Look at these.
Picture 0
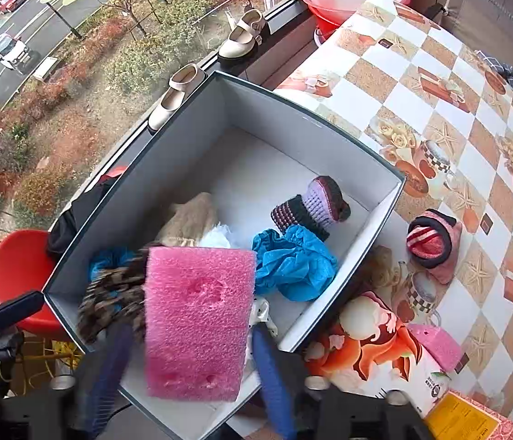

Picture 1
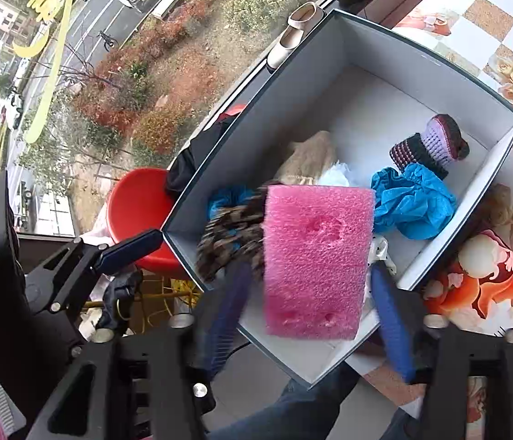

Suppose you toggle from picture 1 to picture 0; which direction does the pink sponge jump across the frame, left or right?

left

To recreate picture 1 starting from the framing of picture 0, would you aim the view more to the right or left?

left

